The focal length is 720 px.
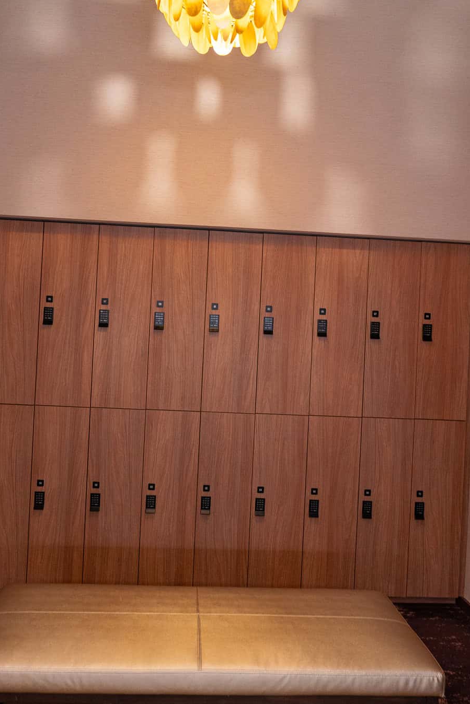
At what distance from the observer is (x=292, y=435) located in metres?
4.52

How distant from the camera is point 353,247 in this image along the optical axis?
452cm

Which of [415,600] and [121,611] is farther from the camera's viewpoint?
[415,600]

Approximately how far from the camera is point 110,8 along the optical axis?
169 inches

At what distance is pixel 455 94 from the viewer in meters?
4.46

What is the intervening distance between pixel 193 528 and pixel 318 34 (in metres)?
3.14

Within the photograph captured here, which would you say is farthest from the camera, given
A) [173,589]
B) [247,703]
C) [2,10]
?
[2,10]

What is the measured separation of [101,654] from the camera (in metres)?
2.59

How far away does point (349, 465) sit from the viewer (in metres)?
4.55

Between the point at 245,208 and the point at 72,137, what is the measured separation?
3.69 feet

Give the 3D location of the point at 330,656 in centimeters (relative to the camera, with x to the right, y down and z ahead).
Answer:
(35, 111, 267)

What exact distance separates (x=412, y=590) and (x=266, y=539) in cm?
99

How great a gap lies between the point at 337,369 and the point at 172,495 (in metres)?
1.29

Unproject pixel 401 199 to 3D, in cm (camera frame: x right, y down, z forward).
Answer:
(103, -94, 443)

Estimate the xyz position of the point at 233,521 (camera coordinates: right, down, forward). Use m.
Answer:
(-0.01, 1.05, 4.50)

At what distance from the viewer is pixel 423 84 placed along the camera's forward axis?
4436mm

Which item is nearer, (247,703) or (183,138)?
(247,703)

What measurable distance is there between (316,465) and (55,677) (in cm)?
235

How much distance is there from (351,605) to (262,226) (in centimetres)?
224

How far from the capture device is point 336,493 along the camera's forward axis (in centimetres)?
455

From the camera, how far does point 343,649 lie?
2723 mm

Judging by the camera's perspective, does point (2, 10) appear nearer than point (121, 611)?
No

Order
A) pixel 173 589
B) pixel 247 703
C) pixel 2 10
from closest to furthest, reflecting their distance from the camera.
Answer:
1. pixel 247 703
2. pixel 173 589
3. pixel 2 10
